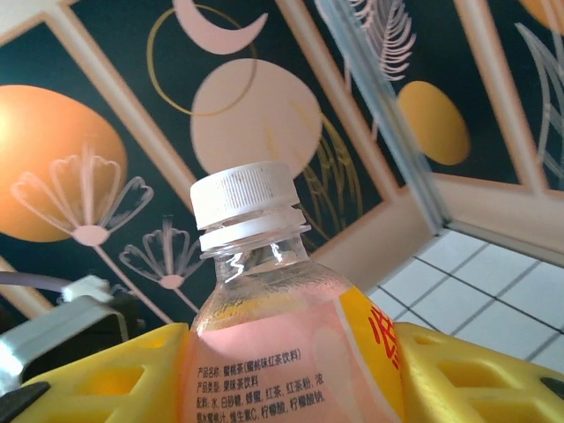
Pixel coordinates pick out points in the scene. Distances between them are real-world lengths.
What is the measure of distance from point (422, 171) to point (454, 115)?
187 mm

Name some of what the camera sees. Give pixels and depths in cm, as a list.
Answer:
- cap (242, 194): 9.0 cm
- bottle (282, 352): 7.3 cm

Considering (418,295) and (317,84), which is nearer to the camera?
(418,295)

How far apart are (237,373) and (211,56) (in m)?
0.643

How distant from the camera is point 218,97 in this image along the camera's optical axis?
0.639 meters

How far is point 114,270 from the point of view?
65.5 centimetres

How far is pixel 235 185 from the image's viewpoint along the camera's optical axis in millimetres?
90

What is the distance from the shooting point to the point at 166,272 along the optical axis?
2.240ft

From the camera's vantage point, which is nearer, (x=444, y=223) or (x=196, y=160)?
(x=196, y=160)

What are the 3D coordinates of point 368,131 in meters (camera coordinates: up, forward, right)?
(0.176, 0.733, 0.184)

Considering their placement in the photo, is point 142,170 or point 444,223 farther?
point 444,223

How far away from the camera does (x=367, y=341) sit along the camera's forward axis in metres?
0.076

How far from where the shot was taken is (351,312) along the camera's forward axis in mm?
80

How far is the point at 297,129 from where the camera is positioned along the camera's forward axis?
69.3 cm

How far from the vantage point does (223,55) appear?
624mm

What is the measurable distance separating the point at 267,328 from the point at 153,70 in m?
0.630

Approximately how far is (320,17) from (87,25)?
0.405m

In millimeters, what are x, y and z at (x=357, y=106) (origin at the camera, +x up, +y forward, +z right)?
(224, 714, 156)
